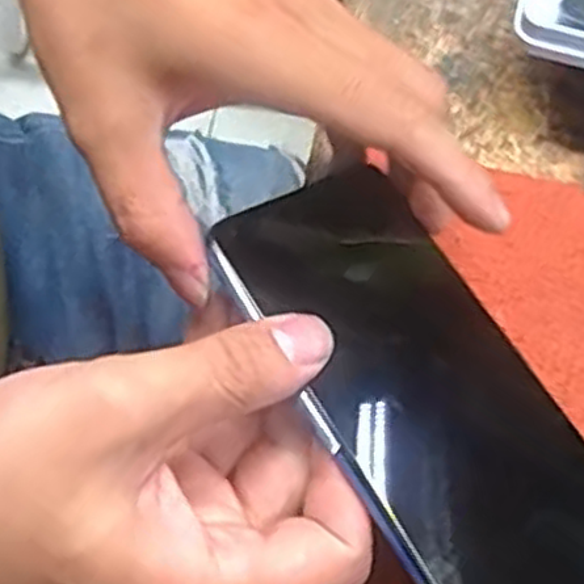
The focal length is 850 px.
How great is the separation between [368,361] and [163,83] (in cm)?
10.7

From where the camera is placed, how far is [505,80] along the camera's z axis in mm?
355

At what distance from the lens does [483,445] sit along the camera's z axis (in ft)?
0.880

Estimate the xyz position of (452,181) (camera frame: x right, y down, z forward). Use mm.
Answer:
(47, -32, 245)

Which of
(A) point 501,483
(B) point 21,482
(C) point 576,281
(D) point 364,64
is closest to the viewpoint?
(B) point 21,482

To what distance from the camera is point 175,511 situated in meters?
0.235

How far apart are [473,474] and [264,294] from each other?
0.084m

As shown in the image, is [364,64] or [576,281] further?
[576,281]

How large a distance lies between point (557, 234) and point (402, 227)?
7.2 cm

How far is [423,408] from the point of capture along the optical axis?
271 millimetres

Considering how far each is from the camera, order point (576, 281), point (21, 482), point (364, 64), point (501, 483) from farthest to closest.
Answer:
point (576, 281) > point (501, 483) > point (364, 64) > point (21, 482)

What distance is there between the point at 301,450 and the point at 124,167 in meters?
0.101

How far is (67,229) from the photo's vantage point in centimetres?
48.8

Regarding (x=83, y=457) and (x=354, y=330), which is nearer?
(x=83, y=457)

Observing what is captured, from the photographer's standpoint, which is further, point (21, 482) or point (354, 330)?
point (354, 330)

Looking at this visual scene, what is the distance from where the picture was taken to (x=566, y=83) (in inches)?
13.96

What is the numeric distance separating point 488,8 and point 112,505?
266mm

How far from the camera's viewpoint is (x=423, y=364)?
0.902 ft

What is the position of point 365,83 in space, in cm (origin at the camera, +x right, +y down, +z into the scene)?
(2.1, -5.9, 23.5)

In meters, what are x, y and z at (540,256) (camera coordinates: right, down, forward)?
(0.095, -0.014, 0.324)

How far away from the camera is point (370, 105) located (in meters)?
0.234

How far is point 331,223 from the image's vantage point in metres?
0.290

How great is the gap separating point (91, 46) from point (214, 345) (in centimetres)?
9.3
